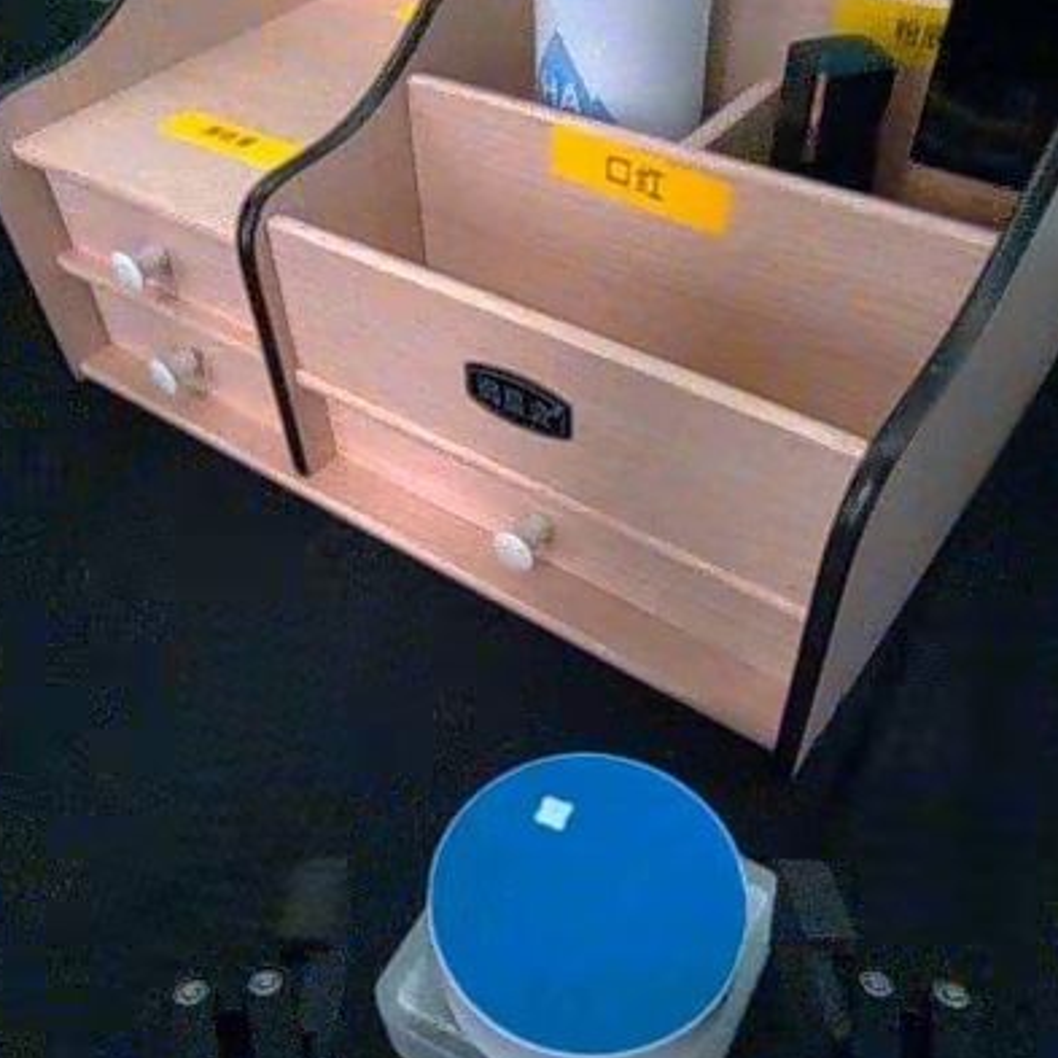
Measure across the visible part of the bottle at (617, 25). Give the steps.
Physical size ≈ 4.3 cm
Edge pixels: (537, 25), (709, 25)
Size in the image = 709 − 537 = 172 px
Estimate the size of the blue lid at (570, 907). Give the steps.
Physical size ≈ 4.9 cm
Edge pixels: (429, 907), (744, 907)
Size in the image = 744 − 429 = 315 px
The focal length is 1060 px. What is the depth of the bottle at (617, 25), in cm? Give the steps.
Distance from the camera = focal length × physical size ÷ size in the image = 1060 × 4.3 ÷ 172 = 26.5 cm
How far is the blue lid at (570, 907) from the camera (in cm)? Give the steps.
Distance from the camera = focal length × physical size ÷ size in the image = 1060 × 4.9 ÷ 315 = 16.5 cm
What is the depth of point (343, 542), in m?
0.310
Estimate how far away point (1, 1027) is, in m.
0.222
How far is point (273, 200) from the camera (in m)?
0.263
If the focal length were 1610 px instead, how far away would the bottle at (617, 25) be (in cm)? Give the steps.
Distance from the camera = focal length × physical size ÷ size in the image = 1610 × 4.3 ÷ 172 = 40.2 cm
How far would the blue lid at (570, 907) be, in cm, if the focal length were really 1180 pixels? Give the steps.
Distance from the camera = focal length × physical size ÷ size in the image = 1180 × 4.9 ÷ 315 = 18.4 cm
